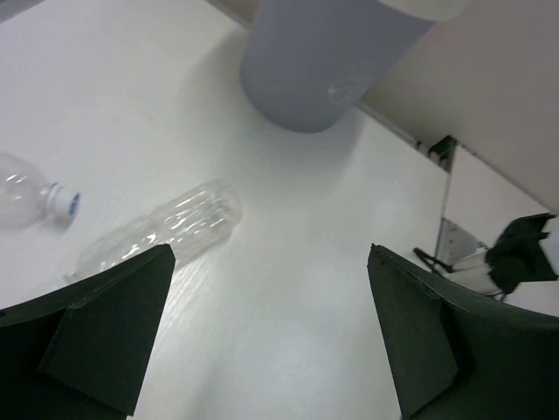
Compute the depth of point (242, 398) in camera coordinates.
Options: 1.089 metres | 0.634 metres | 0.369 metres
0.369 metres
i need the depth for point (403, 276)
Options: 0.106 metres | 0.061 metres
0.106 metres
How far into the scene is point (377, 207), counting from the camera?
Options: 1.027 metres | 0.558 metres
0.558 metres
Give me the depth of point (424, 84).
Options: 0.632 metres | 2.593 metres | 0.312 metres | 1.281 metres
0.632 metres
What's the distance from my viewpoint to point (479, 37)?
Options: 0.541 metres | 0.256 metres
0.541 metres
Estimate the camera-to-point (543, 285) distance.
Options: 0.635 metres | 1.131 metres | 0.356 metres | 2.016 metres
0.635 metres
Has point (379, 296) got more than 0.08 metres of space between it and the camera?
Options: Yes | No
Yes
